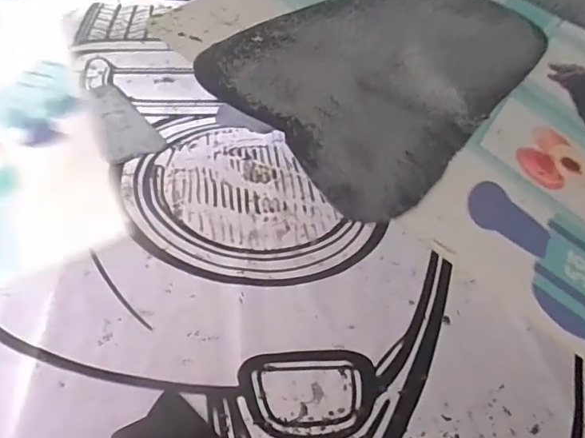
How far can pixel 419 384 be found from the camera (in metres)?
0.473

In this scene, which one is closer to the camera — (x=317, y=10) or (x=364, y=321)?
(x=317, y=10)

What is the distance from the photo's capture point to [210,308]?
506 mm

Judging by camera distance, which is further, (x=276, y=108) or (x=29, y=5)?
(x=29, y=5)

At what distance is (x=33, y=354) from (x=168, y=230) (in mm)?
215

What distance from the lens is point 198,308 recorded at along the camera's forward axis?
50.4cm

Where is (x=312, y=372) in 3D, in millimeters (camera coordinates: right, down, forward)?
(19, 153, 463)

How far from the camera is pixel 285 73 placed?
0.195 metres

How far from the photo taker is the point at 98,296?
494 mm

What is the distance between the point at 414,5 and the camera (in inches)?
11.29

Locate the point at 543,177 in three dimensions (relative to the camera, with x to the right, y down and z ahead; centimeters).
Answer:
(11.3, -1.8, 22.9)

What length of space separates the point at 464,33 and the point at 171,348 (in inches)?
14.25

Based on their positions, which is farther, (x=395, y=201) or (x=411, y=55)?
(x=411, y=55)

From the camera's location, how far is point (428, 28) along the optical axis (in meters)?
0.274

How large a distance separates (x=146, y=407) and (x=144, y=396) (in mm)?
10

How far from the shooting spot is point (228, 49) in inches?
7.54

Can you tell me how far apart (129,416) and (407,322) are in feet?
0.957

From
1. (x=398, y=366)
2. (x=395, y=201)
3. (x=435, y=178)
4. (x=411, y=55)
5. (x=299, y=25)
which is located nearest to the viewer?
(x=395, y=201)

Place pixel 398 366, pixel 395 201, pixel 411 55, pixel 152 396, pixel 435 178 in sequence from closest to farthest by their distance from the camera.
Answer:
1. pixel 395 201
2. pixel 435 178
3. pixel 411 55
4. pixel 152 396
5. pixel 398 366

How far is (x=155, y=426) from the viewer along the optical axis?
398 mm

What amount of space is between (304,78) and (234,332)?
342 millimetres

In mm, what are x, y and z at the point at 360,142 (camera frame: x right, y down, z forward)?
(25, -29, 188)

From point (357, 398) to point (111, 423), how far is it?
22.8 centimetres
